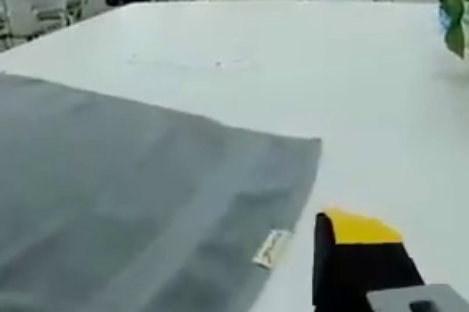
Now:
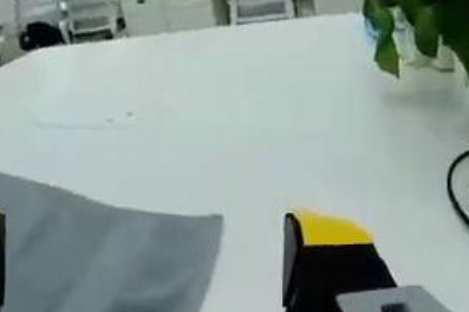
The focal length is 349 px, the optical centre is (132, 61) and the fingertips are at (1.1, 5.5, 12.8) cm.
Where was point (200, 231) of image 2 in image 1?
[303, 148]
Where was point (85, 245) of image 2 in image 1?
[208, 152]
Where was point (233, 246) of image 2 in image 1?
[329, 164]
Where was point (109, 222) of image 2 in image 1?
[227, 136]
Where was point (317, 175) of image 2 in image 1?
[390, 129]
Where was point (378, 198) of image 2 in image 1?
[436, 148]
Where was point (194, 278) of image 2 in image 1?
[300, 180]
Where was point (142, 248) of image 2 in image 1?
[257, 157]
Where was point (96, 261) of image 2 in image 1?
[220, 164]
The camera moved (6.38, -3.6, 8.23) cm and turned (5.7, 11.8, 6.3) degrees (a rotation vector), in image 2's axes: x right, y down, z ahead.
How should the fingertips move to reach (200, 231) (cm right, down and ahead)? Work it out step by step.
Match in image 1: (303, 148)
Lens distortion: too large to triangulate
Depth ≈ 27.4 cm
Right of the camera ≈ 5.9 cm
Down from the camera ≈ 14.8 cm
From the fingertips = (right, down, depth) - fingertips = (5.9, 14.8, 27.4) - (1.1, 5.5, 12.8) = (4.8, 9.3, 14.6) cm
Between the fingers? no
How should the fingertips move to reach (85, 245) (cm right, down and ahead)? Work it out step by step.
Match in image 1: (208, 152)
Lens distortion: too large to triangulate
Depth ≈ 28.6 cm
Right of the camera ≈ -4.4 cm
Down from the camera ≈ 16.9 cm
From the fingertips = (right, down, depth) - fingertips = (-4.4, 16.9, 28.6) - (1.1, 5.5, 12.8) = (-5.5, 11.4, 15.8) cm
Between the fingers? no
